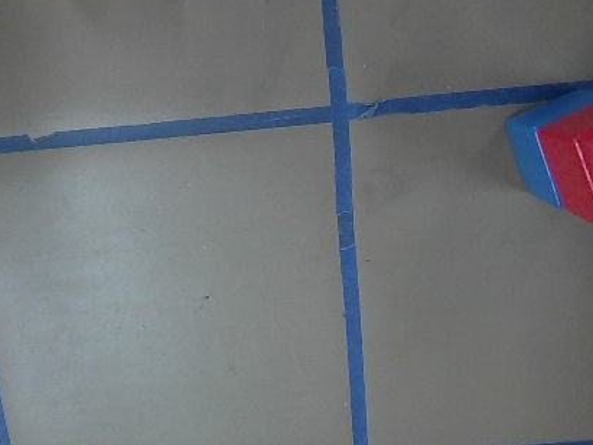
The spot at (x=10, y=409) is at a depth of 17.7 inches.
From the viewpoint of this photo, the spot at (x=481, y=12) is 15.6 inches away.
The scene depth at the spot at (x=297, y=18) is 15.6 inches.
Seen from the camera, the spot at (x=172, y=364) lies at a depth of 17.4 inches.
Taking depth into account, the spot at (x=383, y=399) and the spot at (x=297, y=18) are 9.9 inches apart.
From where the picture was taken, the spot at (x=383, y=399) is about 17.7 inches away.
The camera sees the spot at (x=143, y=281) at a depth of 16.9 inches.
